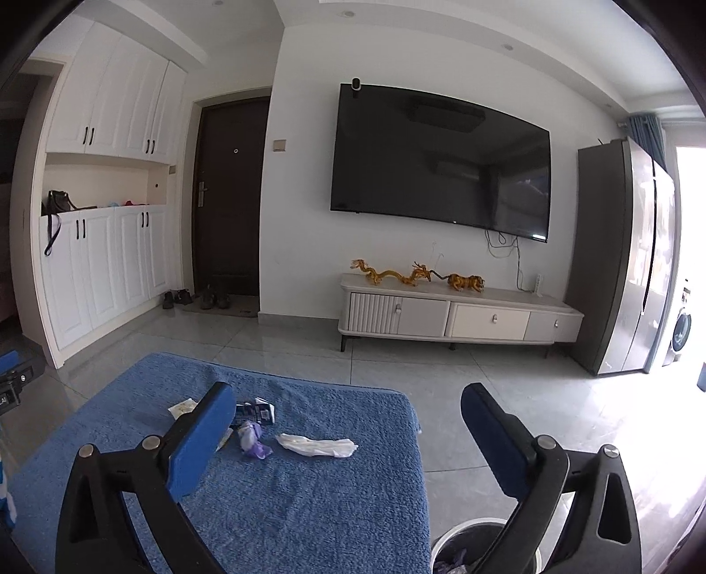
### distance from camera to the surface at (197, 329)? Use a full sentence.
The surface at (197, 329) sits 5.8 ft from the camera.

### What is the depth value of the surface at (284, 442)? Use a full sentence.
As far as I can tell, the surface at (284, 442) is 1.2 ft from the camera.

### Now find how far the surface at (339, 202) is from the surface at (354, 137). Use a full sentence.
The direct distance between the surface at (354, 137) and the surface at (339, 202) works out to 1.4 ft.

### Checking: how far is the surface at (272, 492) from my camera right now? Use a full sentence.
Along the camera's viewing axis, the surface at (272, 492) is 0.9 ft out.

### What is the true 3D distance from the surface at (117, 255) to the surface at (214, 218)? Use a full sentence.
The segment joining the surface at (117, 255) and the surface at (214, 218) has a length of 3.4 ft.

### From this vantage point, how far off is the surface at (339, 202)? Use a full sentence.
The z-distance from the camera to the surface at (339, 202) is 5.2 ft.

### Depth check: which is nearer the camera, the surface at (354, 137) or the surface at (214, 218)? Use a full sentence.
Looking at the surface at (354, 137) and the surface at (214, 218), the camera sits closer to the surface at (354, 137).

